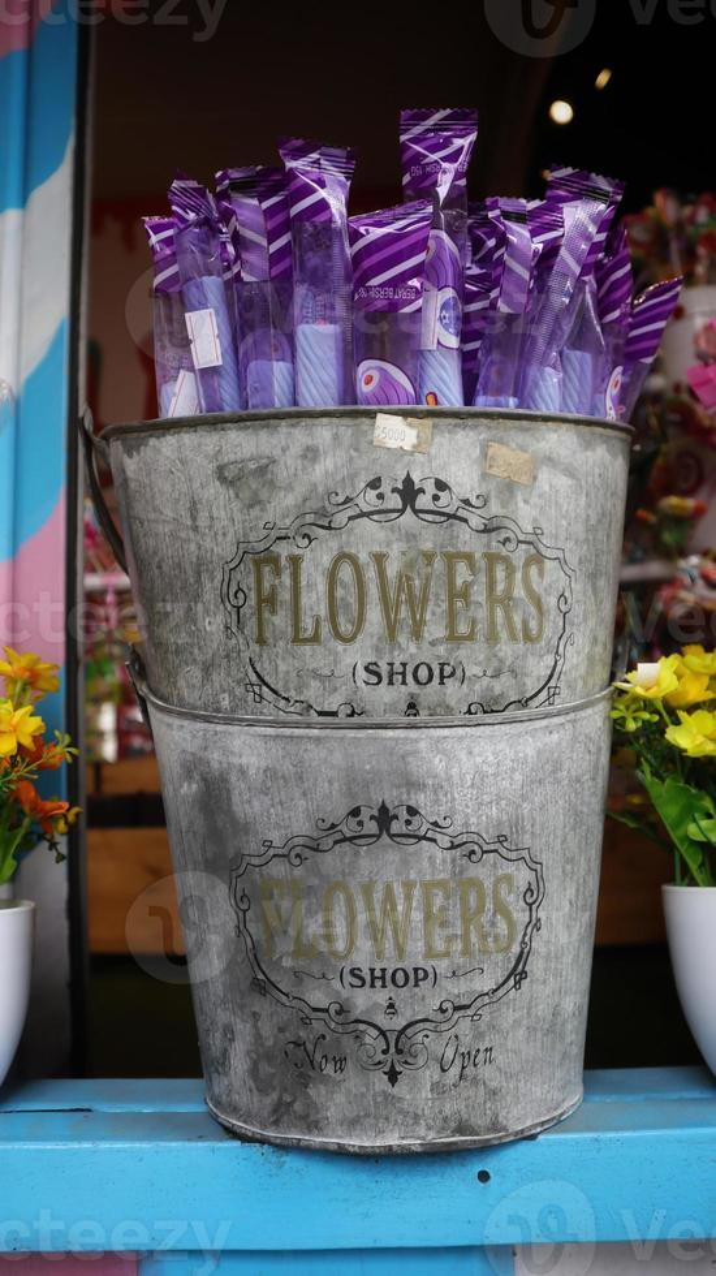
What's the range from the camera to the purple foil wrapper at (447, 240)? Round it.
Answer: The camera is separated from the purple foil wrapper at (447, 240) by 75 centimetres.
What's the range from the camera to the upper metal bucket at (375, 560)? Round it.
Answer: The camera is separated from the upper metal bucket at (375, 560) by 74 centimetres.
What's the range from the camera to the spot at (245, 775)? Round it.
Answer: The camera is separated from the spot at (245, 775) by 75 centimetres.
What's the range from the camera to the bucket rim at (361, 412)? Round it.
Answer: The camera is separated from the bucket rim at (361, 412) by 73 centimetres.
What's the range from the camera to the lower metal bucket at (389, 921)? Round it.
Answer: The camera is separated from the lower metal bucket at (389, 921) by 74 centimetres.
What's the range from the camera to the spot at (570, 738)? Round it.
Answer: The camera is separated from the spot at (570, 738) by 77 centimetres.
